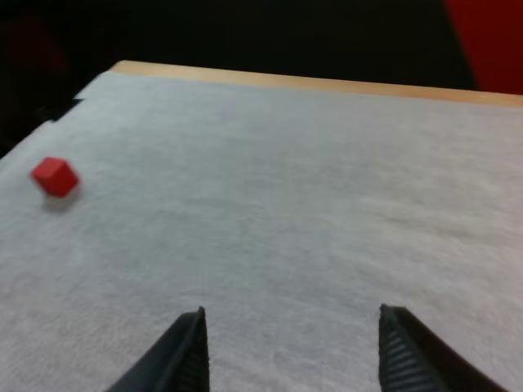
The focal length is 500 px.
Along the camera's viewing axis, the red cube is 68.0 centimeters out.
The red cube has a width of 5.4 centimeters.
